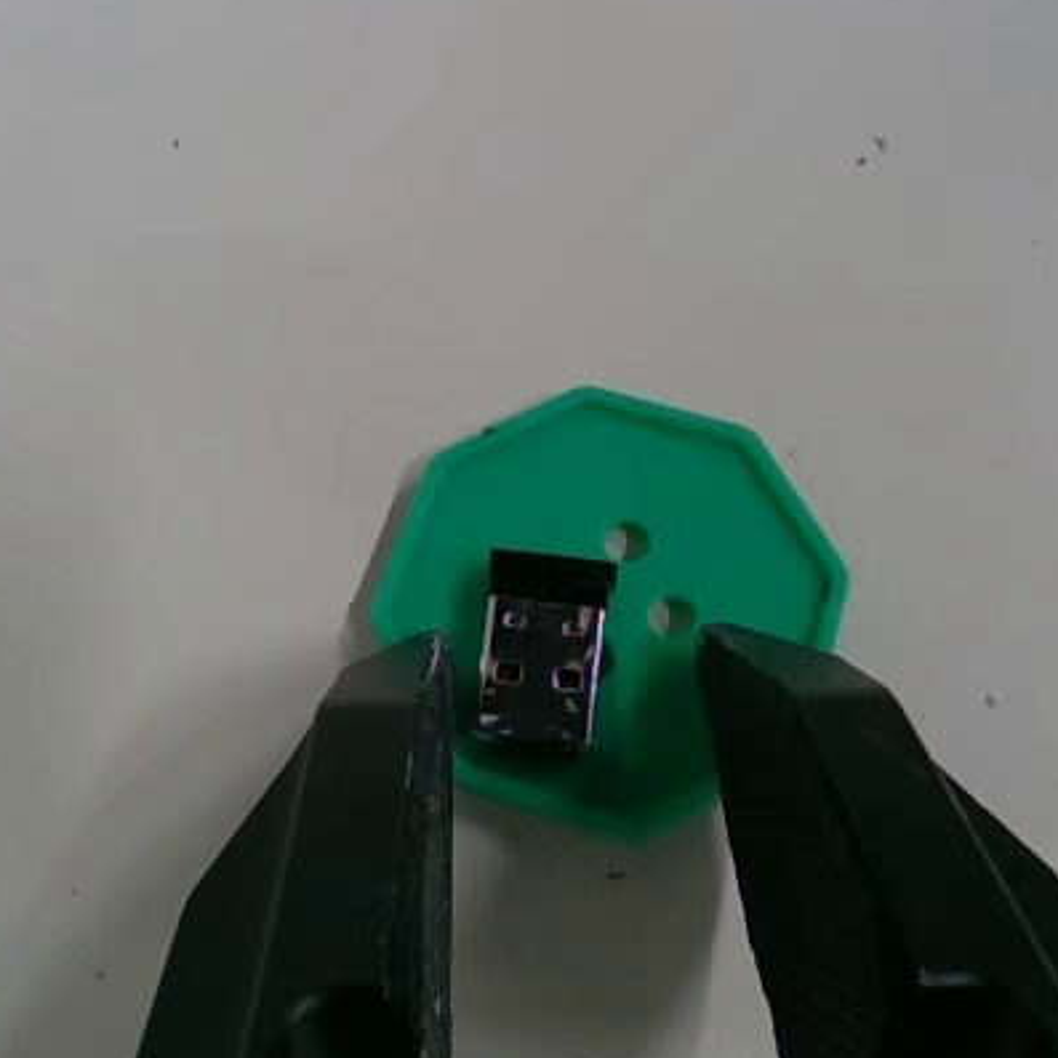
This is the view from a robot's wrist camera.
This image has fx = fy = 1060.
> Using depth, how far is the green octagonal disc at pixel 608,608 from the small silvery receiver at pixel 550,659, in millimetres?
9 mm.
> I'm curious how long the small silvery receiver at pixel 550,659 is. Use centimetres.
1.9 cm.
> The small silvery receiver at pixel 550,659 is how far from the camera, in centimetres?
10.1 cm.
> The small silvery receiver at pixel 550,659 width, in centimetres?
1.1 cm.
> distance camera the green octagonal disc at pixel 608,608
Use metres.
0.106 m.
